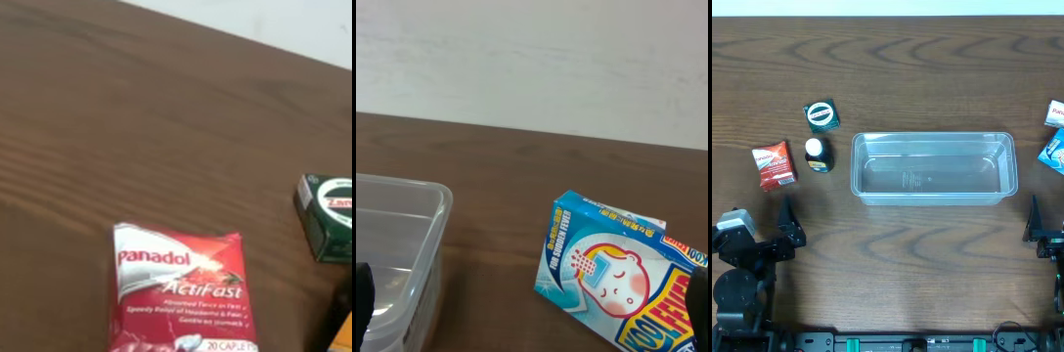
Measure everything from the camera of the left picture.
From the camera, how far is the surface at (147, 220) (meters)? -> 0.354 meters
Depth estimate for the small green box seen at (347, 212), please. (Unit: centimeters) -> 34.6 centimeters
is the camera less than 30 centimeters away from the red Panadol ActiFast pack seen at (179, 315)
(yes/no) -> yes
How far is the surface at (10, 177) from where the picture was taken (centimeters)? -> 36.8 centimeters
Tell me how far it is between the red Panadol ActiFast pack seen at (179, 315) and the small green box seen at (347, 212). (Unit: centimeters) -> 15.0 centimeters
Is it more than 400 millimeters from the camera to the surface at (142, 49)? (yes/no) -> yes
